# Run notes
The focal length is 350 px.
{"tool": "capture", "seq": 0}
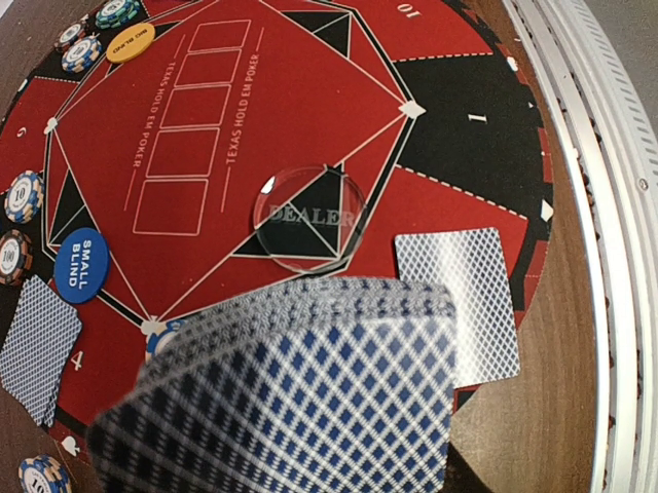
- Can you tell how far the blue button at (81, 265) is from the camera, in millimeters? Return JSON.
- {"result_mm": 175}
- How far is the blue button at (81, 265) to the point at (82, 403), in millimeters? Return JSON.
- {"result_mm": 86}
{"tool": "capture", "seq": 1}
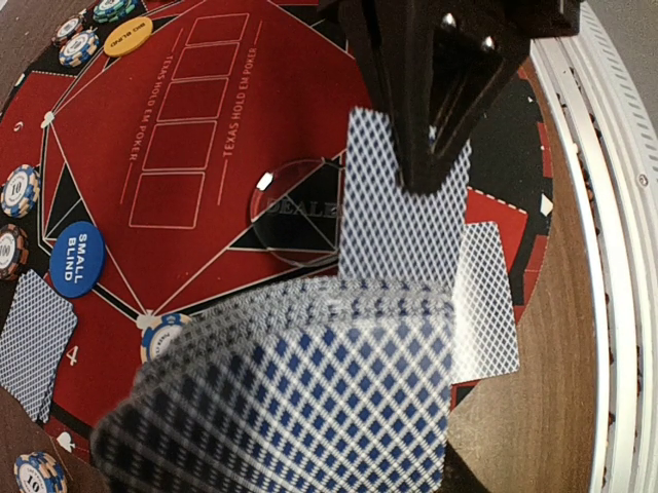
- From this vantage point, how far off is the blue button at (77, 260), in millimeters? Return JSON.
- {"result_mm": 172}
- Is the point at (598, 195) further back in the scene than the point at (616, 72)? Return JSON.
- {"result": false}
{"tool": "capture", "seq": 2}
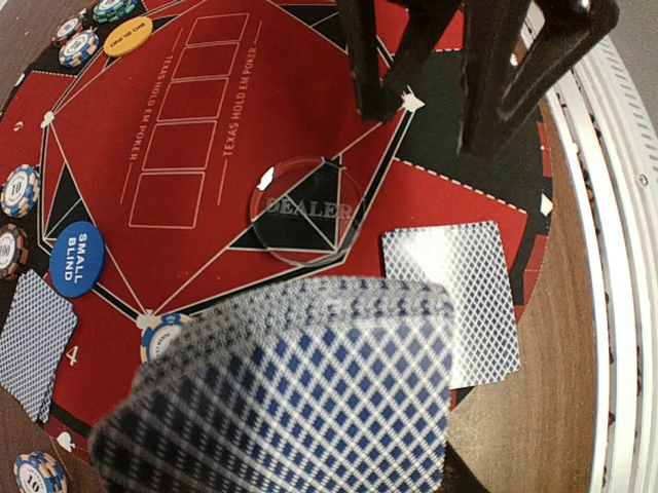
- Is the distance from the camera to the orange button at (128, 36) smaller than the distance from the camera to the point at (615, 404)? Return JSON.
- {"result": false}
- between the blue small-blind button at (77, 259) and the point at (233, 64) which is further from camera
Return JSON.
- {"result": "point at (233, 64)"}
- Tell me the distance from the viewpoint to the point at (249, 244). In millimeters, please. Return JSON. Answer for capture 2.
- {"result_mm": 180}
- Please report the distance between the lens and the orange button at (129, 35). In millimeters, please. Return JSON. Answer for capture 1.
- {"result_mm": 217}
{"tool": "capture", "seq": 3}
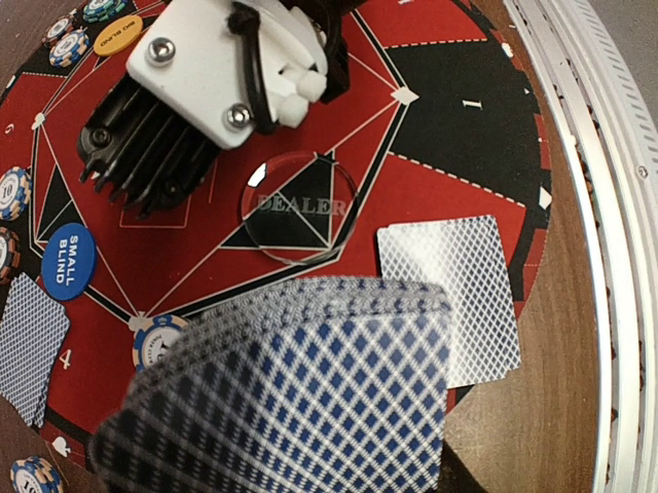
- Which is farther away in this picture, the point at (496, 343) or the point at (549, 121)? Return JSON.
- {"result": "point at (549, 121)"}
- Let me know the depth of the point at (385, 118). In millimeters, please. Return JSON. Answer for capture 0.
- {"result_mm": 204}
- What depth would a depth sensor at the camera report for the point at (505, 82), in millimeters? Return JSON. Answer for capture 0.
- {"result_mm": 216}
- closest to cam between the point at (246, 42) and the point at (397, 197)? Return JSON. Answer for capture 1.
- {"result": "point at (397, 197)"}
